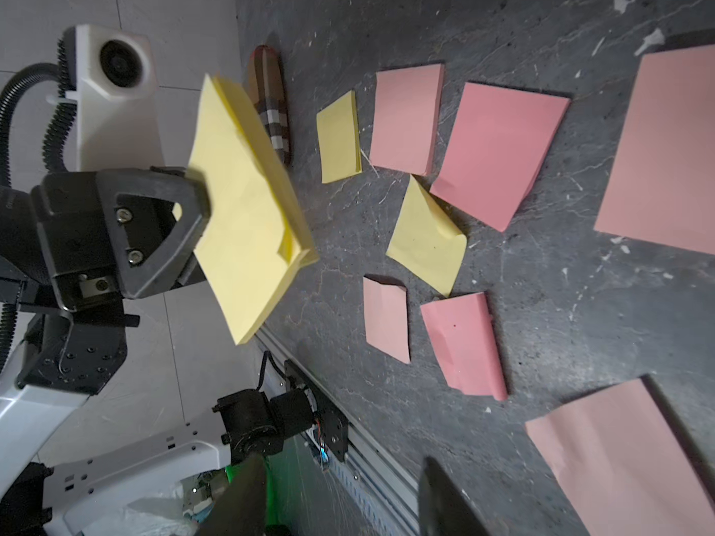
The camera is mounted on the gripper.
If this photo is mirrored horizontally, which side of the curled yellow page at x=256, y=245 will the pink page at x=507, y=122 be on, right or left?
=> left
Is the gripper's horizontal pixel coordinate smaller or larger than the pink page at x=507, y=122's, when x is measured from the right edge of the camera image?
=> larger
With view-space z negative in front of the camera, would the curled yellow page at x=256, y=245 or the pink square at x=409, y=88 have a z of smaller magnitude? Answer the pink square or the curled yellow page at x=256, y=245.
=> the curled yellow page
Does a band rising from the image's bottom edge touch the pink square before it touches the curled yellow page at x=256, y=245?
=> no
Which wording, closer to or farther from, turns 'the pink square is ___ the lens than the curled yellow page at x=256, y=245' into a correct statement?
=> farther from
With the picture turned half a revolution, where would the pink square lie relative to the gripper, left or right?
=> left
